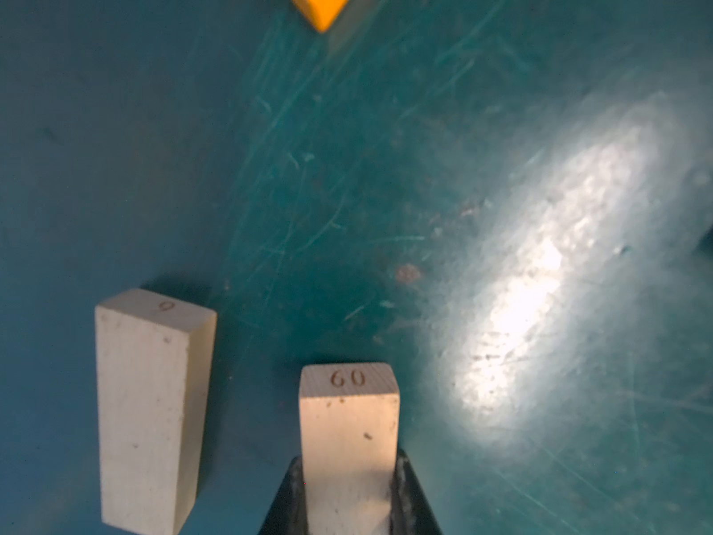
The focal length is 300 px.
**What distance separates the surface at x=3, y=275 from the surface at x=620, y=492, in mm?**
Approx. 203 mm

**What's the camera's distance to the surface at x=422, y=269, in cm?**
Approx. 8.0 cm

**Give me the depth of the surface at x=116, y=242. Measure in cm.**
Approx. 8.3 cm

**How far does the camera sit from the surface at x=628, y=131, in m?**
Approx. 0.070 m

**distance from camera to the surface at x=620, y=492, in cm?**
Approx. 9.2 cm

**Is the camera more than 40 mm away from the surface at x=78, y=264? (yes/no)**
Yes

